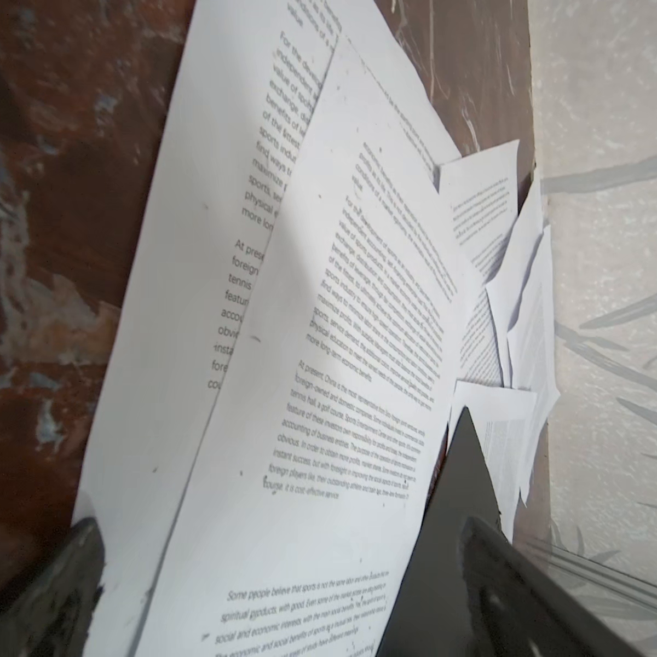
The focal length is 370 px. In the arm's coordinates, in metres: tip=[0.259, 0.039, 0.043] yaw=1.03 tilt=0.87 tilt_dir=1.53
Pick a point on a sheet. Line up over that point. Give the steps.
Sheet: pixel (289, 551)
Spot straight below the gripper: (195, 490)
Offset right in the image ~ 0.045 m
Offset up in the image ~ -0.042 m
Image right, in the arm's axes = (cos(yaw), sin(yaw)) = (cos(1.03), sin(1.03)) = (0.515, 0.857)
Image up, in the arm's axes = (-sin(yaw), cos(yaw)) = (-0.857, 0.515)
Move = offset right * image right + offset up * image up = 0.045 * (0.515, 0.857) + (-0.042) * (-0.857, 0.515) = (0.059, 0.017) m
Target = tip + move = (0.259, 0.039) + (0.059, 0.017) = (0.318, 0.056) m
Length of the move = sqrt(0.059**2 + 0.017**2) = 0.061 m
Lined up before the move (within 0.02 m)? 0.061 >= 0.02, so no
